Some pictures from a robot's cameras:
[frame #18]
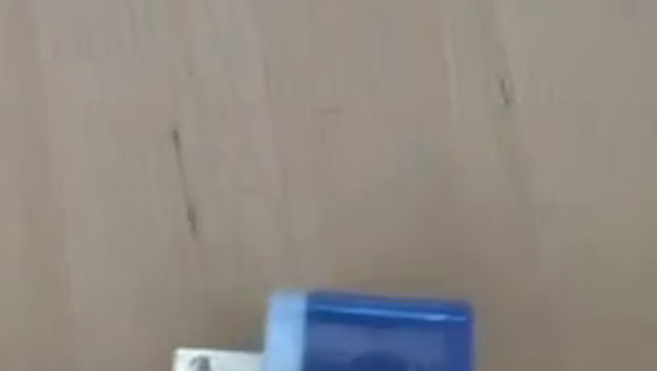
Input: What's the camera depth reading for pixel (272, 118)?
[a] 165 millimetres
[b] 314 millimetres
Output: [a] 165 millimetres
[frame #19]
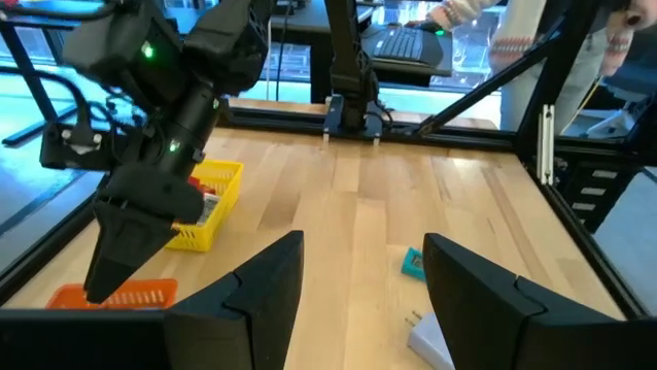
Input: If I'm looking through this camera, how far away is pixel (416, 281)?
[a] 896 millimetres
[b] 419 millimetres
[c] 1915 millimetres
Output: [b] 419 millimetres
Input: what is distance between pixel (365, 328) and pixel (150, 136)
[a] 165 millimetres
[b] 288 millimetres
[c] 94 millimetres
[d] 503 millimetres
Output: [b] 288 millimetres
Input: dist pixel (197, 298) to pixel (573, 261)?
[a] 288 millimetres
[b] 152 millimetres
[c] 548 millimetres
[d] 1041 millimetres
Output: [c] 548 millimetres
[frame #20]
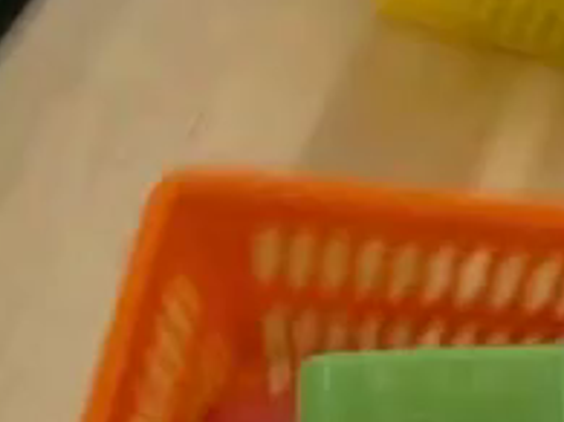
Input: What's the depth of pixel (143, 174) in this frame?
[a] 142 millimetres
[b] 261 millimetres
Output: [b] 261 millimetres
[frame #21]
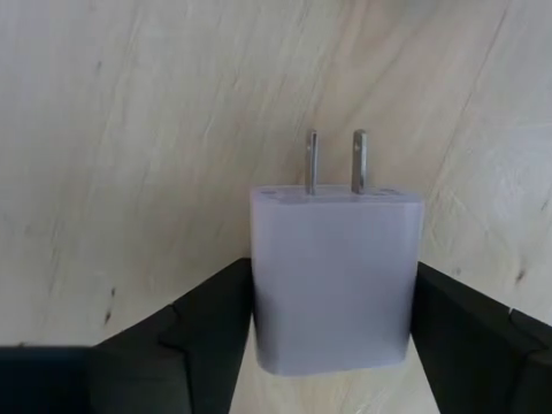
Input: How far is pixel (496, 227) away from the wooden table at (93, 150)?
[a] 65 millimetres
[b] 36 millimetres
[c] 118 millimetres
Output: [c] 118 millimetres
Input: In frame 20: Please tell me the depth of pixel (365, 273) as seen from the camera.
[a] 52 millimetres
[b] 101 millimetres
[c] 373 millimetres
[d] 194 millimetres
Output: [d] 194 millimetres
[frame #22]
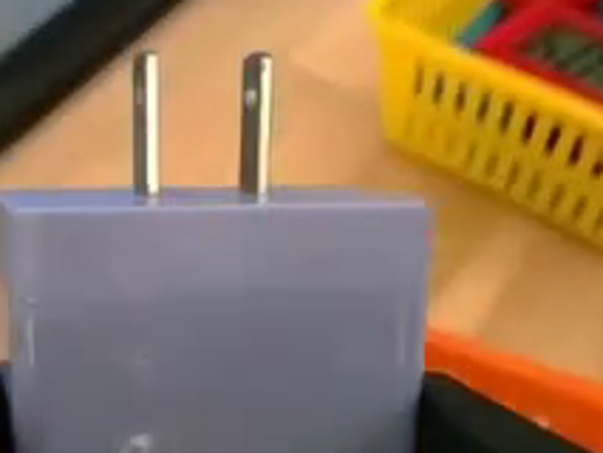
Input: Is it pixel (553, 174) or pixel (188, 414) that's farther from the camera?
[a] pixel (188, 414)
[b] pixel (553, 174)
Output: [b] pixel (553, 174)
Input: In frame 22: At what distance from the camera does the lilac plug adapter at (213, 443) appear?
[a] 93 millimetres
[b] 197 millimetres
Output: [a] 93 millimetres
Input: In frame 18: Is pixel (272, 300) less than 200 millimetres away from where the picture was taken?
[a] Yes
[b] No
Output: [a] Yes
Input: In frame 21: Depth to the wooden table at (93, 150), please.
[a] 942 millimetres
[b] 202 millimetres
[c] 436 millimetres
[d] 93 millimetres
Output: [d] 93 millimetres
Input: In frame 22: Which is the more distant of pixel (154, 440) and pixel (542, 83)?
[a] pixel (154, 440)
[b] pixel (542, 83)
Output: [b] pixel (542, 83)
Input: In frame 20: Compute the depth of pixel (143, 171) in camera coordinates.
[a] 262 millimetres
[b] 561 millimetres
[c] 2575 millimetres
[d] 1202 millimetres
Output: [a] 262 millimetres
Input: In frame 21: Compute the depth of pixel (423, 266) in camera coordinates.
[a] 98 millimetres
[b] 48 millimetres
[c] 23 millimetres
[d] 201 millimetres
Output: [a] 98 millimetres
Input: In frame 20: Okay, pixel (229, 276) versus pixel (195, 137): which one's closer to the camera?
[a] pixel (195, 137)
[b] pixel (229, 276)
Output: [b] pixel (229, 276)
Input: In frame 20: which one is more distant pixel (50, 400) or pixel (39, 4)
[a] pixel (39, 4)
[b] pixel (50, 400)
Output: [a] pixel (39, 4)
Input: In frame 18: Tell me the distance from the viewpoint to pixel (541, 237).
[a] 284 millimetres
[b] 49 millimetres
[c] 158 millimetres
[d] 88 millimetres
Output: [c] 158 millimetres
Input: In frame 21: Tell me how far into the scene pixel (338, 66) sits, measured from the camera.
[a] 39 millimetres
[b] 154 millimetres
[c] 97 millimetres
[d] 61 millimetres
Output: [c] 97 millimetres
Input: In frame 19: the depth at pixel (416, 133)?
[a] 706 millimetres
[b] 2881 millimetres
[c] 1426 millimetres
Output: [a] 706 millimetres
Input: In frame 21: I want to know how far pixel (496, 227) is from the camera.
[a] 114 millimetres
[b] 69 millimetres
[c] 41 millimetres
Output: [a] 114 millimetres
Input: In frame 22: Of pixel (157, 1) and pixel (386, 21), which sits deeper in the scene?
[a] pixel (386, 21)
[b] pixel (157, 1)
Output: [b] pixel (157, 1)
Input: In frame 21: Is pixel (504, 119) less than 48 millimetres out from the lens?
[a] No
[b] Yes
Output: [a] No
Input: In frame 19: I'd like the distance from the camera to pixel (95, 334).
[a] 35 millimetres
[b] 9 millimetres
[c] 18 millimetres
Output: [a] 35 millimetres
